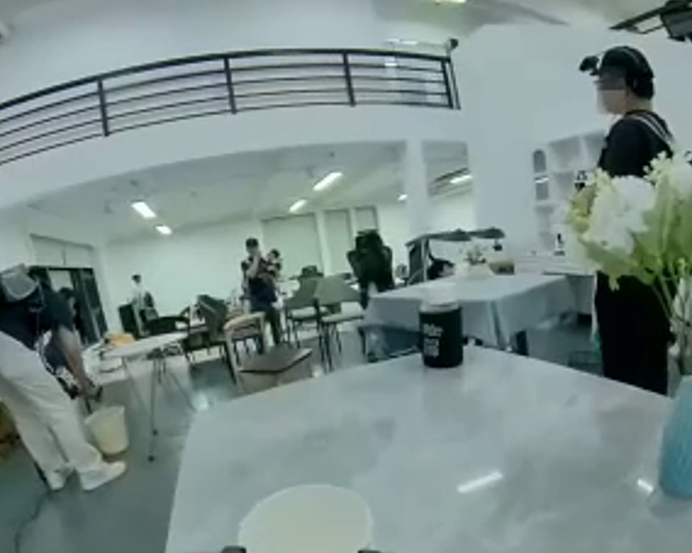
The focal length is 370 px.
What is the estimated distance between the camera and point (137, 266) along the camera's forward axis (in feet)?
17.014

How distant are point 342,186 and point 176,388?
3.768 m

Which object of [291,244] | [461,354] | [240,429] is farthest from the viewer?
[291,244]

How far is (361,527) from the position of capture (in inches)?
6.24

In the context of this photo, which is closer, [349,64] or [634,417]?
[634,417]

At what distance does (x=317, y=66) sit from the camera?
462.9 centimetres

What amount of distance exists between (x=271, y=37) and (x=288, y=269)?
3233 mm

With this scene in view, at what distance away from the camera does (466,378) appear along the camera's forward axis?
0.628m

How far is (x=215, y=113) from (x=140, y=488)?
403.0 cm

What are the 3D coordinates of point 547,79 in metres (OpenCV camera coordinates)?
(2.084, -2.131, 3.656)

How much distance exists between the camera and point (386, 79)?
4898 millimetres

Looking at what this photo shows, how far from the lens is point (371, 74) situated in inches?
192.46

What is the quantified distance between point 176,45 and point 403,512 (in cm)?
534.6

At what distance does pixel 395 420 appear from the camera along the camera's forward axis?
49.7cm

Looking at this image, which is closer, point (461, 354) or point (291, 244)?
point (461, 354)

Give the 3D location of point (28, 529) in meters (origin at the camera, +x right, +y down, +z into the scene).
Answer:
(-1.598, 1.177, 1.138)

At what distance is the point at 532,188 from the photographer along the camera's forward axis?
3.997 metres

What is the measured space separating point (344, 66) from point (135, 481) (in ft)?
16.530

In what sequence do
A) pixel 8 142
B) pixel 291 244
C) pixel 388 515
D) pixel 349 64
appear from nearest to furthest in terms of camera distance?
pixel 388 515
pixel 8 142
pixel 349 64
pixel 291 244

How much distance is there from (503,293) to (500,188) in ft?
11.463

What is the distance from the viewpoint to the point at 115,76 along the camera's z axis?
3.822m

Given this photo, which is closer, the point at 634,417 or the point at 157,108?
the point at 634,417

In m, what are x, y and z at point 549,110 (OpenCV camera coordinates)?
(2.098, -1.791, 3.689)
